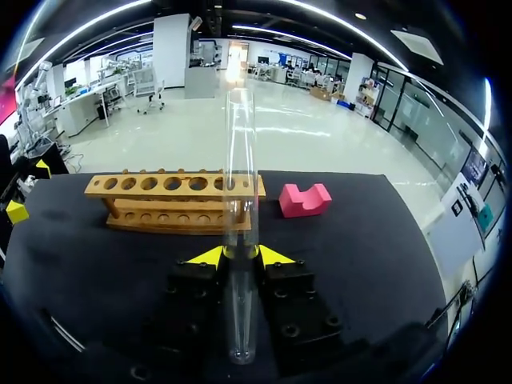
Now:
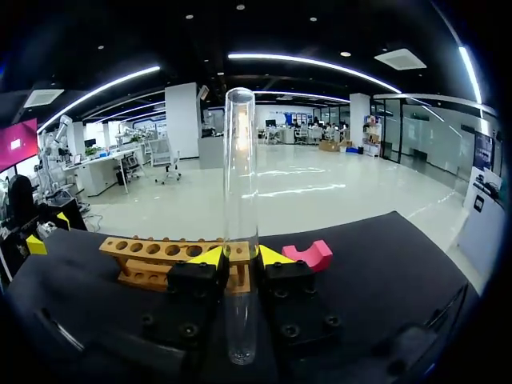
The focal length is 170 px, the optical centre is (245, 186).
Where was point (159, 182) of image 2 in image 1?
[141, 112]
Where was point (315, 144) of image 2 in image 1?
[306, 88]
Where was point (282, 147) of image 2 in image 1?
[271, 85]
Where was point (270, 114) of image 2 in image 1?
[263, 52]
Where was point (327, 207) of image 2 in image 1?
[310, 152]
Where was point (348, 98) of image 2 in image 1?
[350, 55]
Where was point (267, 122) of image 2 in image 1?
[260, 58]
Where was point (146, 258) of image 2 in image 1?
[140, 195]
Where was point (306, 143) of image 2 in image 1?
[296, 86]
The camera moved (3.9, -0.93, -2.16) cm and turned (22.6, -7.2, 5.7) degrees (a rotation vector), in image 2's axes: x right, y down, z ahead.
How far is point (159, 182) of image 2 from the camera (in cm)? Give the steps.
Same point in image 1: (141, 112)
Lens distortion: too large to triangulate
Estimated depth ≈ 313.0 cm
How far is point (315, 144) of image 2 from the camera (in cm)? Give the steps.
Same point in image 1: (306, 88)
Lens distortion: too large to triangulate
Estimated depth ≈ 612.6 cm
